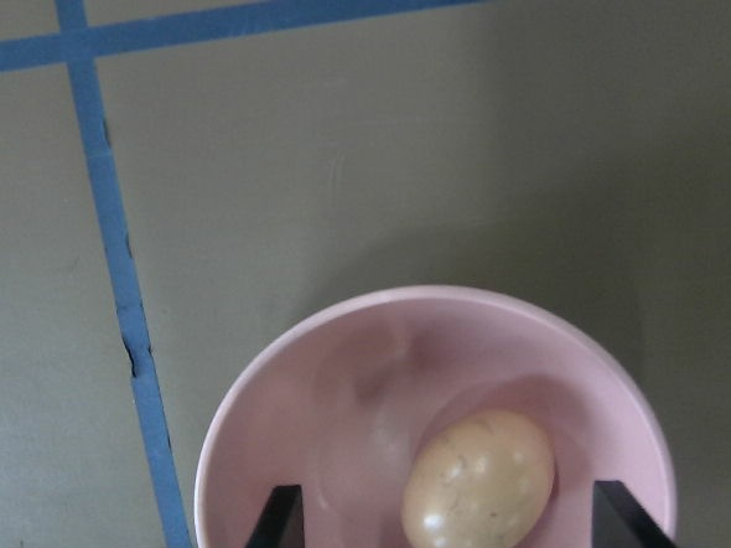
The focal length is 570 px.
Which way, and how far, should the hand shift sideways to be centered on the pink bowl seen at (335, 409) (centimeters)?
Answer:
Roughly 3.4 centimeters to the left for the pink bowl seen at (335, 409).
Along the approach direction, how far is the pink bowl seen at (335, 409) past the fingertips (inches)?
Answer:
1.4 inches or so.
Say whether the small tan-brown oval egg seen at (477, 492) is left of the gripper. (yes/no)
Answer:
no
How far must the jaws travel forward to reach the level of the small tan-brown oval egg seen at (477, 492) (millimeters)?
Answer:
18 millimeters or so.
